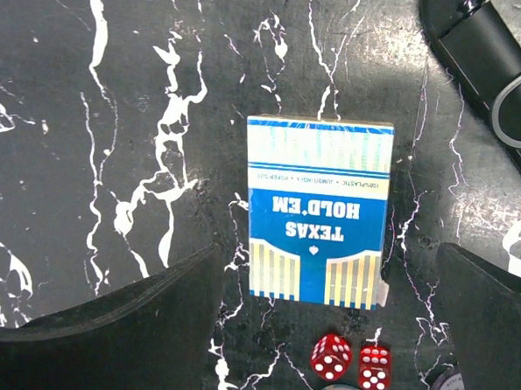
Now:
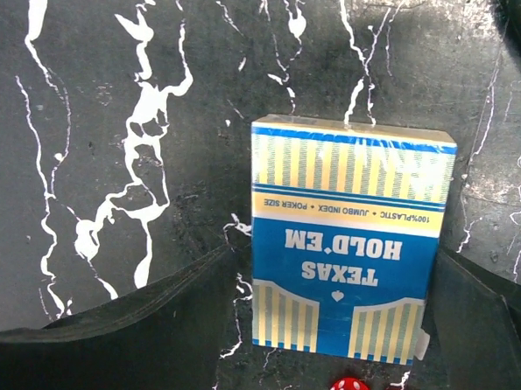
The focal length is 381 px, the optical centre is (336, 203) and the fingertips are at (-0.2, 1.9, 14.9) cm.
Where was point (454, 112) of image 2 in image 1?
[397, 108]
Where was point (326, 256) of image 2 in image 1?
[303, 217]
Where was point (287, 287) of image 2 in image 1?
[275, 244]
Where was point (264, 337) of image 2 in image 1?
[258, 287]
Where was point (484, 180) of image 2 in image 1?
[426, 160]
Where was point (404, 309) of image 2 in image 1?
[366, 260]
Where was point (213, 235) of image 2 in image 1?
[220, 211]
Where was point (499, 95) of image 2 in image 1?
[430, 95]
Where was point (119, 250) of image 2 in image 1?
[148, 226]
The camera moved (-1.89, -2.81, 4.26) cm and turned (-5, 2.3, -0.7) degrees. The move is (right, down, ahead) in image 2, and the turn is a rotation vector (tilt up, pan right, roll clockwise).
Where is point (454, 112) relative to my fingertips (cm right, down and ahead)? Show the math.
Match in image 1: (397, 108)
Lens distortion: small
Corrected for the turn = (397, 108) rotated by (5, -2.3, 0.7) degrees = (384, 73)
Shift in x = 384 − 454 = -70 px
Pixels from centre = 384 − 336 = 48 px
Depth = (focal length × move right − pixels from centre × move ahead) / shift = (381 × (-1.89) − 48 × 4.26) / (-70) = (-720.09 − 204.48) / (-70) = -924.57 / (-70) = 13.2 cm
Right of the camera = (x − centre x) × depth / focal length = (454 − 336) × 13.2 / 381 = 4.1 cm
Down from the camera = (y − centre y) × depth / focal length = (112 − 203) × 13.2 / 381 = -3.2 cm
Offset = (right, down, depth) − fingertips = (4.1, -3.2, 13.2) − (-0.2, 1.9, 14.9) = (4.3, -5.1, -1.7) cm
Would closing now pinch that exact spot? no
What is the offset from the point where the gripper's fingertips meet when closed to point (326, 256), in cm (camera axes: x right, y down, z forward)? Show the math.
Match in image 1: (303, 217)
Lens distortion: small
Corrected for the turn = (303, 217) rotated by (5, -2.3, 0.7) degrees = (288, 183)
Shift in y = 183 − 256 = -73 px
Pixels from centre = 183 − 203 = -20 px
Depth = (focal length × move down − pixels from centre × move ahead) / shift = (381 × (-2.81) − (-20) × 4.26) / (-73) = (-1070.61 − (-85.2)) / (-73) = -985.41 / (-73) = 13.5 cm
Right of the camera = (x − centre x) × depth / focal length = (326 − 336) × 13.5 / 381 = -0.4 cm
Down from the camera = (y − centre y) × depth / focal length = (256 − 203) × 13.5 / 381 = 1.9 cm
Offset = (right, down, depth) − fingertips = (-0.4, 1.9, 13.5) − (-0.2, 1.9, 14.9) = (-0.2, 0.0, -1.4) cm
Would closing now pinch that exact spot? maybe
